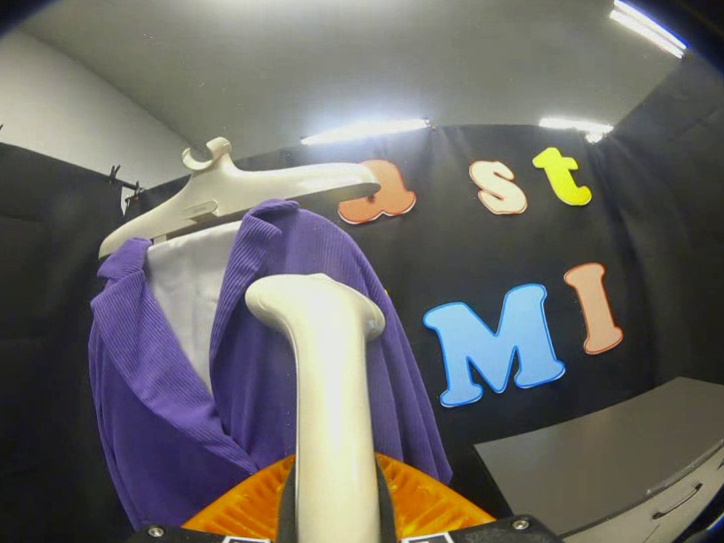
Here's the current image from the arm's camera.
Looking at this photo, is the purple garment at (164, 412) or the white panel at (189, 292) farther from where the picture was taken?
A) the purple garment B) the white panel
B
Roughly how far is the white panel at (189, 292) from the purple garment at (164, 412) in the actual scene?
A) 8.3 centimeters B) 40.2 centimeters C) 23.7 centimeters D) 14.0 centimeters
D
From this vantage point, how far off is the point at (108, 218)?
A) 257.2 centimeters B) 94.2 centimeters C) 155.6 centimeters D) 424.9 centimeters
B
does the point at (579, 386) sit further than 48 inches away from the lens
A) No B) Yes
A
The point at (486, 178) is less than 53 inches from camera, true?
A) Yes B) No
A
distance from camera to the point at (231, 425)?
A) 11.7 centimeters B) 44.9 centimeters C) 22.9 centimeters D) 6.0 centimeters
C
